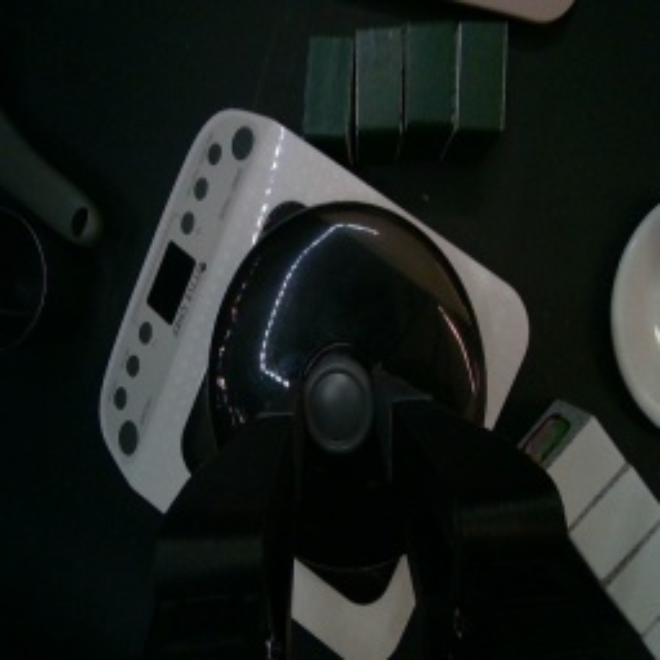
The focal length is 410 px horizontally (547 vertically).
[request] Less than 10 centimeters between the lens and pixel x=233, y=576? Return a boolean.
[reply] True
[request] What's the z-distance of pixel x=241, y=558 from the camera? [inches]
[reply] About 2.7 inches.
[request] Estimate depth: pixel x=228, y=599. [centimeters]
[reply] About 6.9 centimeters.
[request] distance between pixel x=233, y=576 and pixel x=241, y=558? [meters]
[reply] About 0.003 meters.
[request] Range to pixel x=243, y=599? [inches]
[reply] About 2.7 inches.
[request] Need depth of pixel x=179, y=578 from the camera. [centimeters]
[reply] About 6.9 centimeters.
